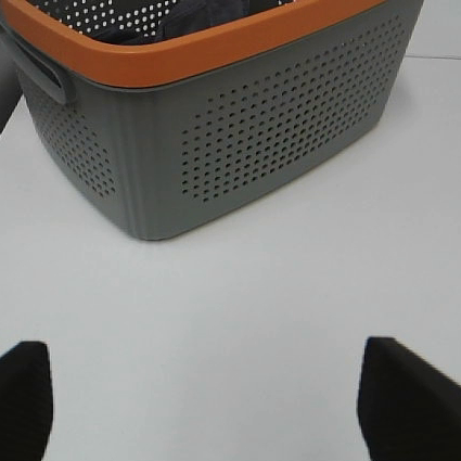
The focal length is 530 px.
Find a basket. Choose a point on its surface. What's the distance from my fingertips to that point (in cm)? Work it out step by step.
Where the fingertips would meet: pixel (203, 377), depth ≈ 12.1 cm
Basket: pixel (176, 130), depth ≈ 38.1 cm
Ahead = object depth - fingertip depth = 38.1 - 12.1 = 26.0 cm
Right of the fingertips ≈ -2.0 cm
Down from the fingertips ≈ -10.7 cm
Distance = √(ahead² + right² + down²) = √(26.0² + (-2.0)² + (-10.7)²) = 28.2 cm
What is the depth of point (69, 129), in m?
0.435
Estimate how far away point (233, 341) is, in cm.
41.1
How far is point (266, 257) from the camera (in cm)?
46.6
